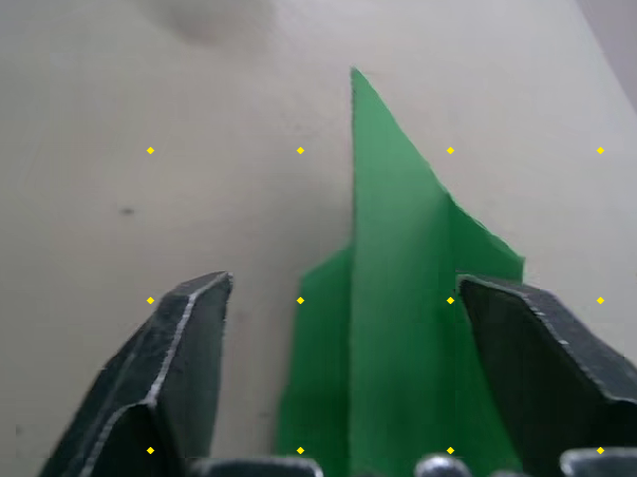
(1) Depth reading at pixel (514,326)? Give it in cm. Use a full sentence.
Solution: The distance between the lens and pixel (514,326) is 7.7 cm.
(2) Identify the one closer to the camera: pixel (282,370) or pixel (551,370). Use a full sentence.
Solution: Depth-wise, of pixel (282,370) and pixel (551,370), the nearer is pixel (551,370).
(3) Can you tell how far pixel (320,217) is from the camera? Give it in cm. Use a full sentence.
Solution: In this image, the depth of pixel (320,217) is roughly 15.2 cm.
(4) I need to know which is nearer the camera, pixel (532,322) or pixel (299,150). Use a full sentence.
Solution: Of pixel (299,150) and pixel (532,322), the one nearer the lens is pixel (532,322).
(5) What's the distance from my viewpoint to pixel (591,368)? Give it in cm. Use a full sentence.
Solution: Pixel (591,368) has a depth from the camera of 6.1 cm.
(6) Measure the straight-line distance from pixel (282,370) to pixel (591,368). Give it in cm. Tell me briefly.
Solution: Straight-line distance, pixel (282,370) to pixel (591,368): 7.9 cm.
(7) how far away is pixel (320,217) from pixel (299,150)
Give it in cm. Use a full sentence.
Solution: Measured point to point, pixel (299,150) and pixel (320,217) are 3.1 cm apart.
